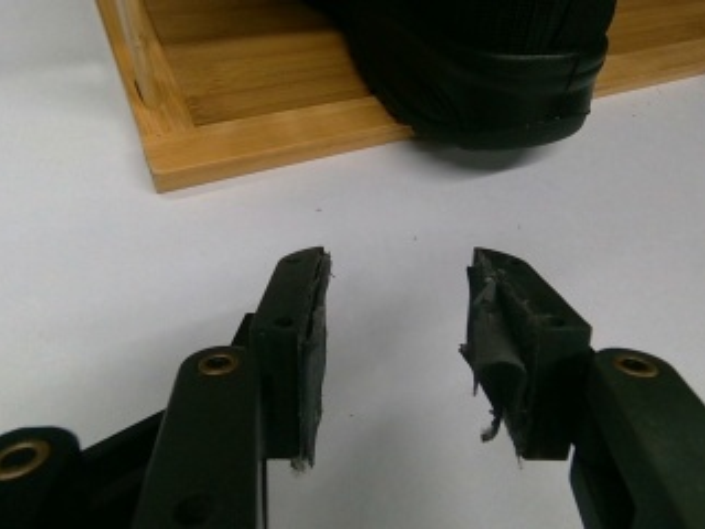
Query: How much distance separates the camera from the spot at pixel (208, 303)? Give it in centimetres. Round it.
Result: 15 cm
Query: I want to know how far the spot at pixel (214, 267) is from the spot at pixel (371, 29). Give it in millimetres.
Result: 123 mm
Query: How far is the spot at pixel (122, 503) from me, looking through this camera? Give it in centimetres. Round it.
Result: 6 cm
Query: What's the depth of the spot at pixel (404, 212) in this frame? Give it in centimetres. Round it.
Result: 19 cm
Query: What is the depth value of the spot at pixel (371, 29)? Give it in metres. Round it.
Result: 0.20 m
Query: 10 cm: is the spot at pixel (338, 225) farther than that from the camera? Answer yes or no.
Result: yes
